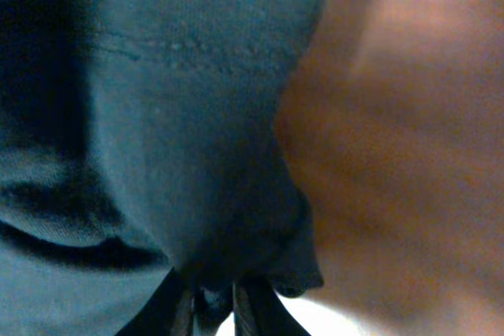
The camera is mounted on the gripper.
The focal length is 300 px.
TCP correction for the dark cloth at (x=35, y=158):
Left by 7 centimeters; up by 3 centimeters.
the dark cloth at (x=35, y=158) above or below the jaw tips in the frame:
Above.
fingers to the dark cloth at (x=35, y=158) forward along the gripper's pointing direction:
3 centimeters.
